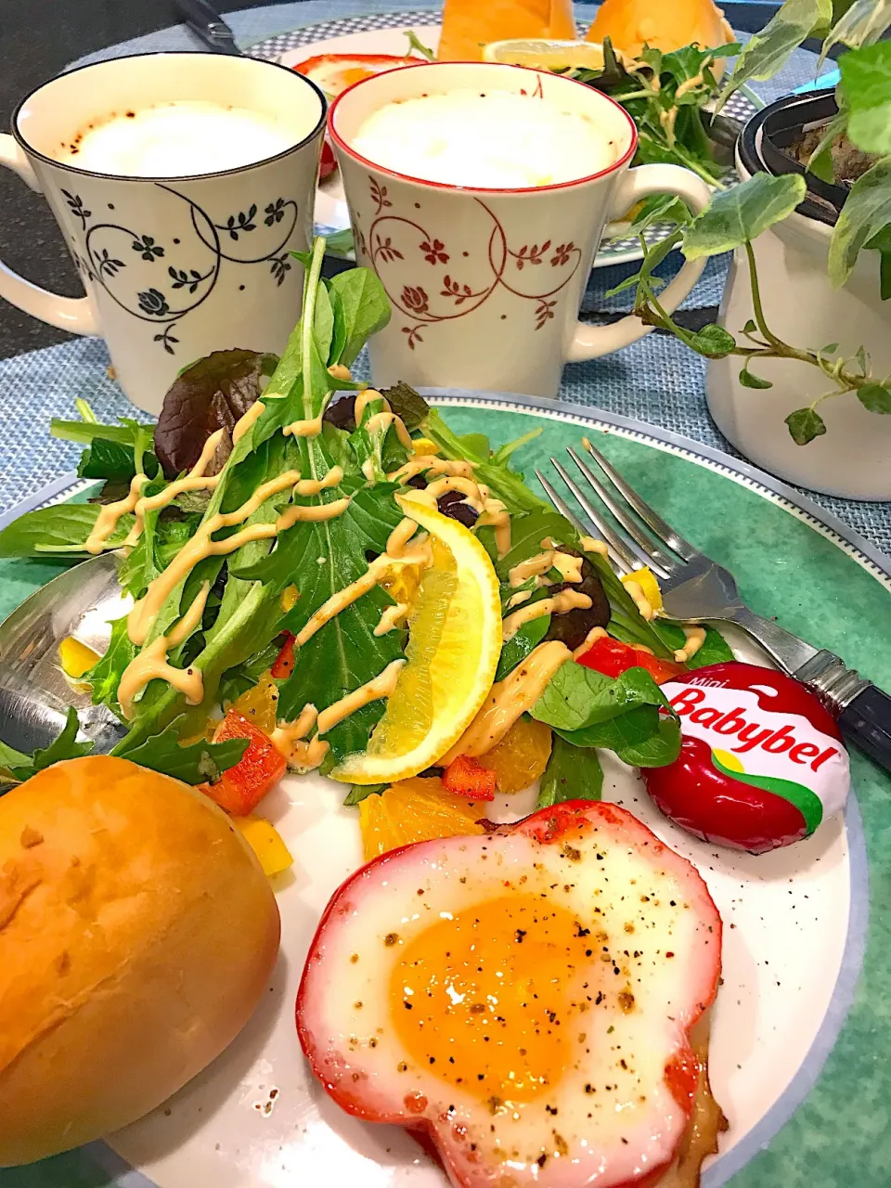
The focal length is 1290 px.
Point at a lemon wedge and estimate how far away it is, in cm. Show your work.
Location: (436, 658)
Edge pixels: (398, 780), (471, 533)
Size in the image = sqrt((471 - 398)^2 + (780 - 533)^2) = 258 px
Physical size: about 5.9 cm
Depth = focal length * physical size / size in the image = 1290 * 5.9 / 258 = 29.5 cm
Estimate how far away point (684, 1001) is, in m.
0.253
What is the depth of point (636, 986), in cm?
25.5
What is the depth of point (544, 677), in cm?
29.9
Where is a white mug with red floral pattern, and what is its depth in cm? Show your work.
Location: (492, 244)
Edge pixels: (353, 87), (595, 357)
Size in the image = sqrt((595 - 353)^2 + (357 - 87)^2) = 363 px
Physical size: about 10.1 cm
Depth = focal length * physical size / size in the image = 1290 * 10.1 / 363 = 35.9 cm
